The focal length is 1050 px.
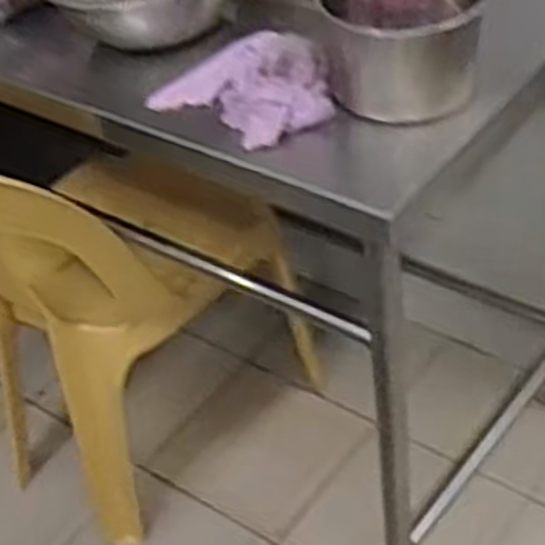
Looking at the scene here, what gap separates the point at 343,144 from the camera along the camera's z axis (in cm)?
115.4

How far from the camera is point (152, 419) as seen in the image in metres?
1.882

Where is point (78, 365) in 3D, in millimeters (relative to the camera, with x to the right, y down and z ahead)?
(-301, 145, 1633)

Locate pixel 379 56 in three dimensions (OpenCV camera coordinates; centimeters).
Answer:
(11.1, -22.2, 108.1)

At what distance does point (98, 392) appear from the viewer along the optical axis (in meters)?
1.643

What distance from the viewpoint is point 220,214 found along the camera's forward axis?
1657mm

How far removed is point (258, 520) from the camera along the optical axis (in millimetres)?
1741

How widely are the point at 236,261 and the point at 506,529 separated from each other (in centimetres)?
61.6

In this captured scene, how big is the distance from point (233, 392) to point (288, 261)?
33.2 centimetres

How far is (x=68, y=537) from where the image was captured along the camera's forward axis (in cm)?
177.2

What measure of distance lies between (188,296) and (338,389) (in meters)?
0.461

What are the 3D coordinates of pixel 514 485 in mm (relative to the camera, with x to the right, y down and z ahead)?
(406, 358, 1736)

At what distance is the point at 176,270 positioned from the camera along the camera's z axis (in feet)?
5.184

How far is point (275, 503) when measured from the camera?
5.745 feet

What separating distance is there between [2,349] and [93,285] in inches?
8.55

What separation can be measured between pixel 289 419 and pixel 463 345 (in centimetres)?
34.5

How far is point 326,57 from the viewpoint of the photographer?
1110 millimetres
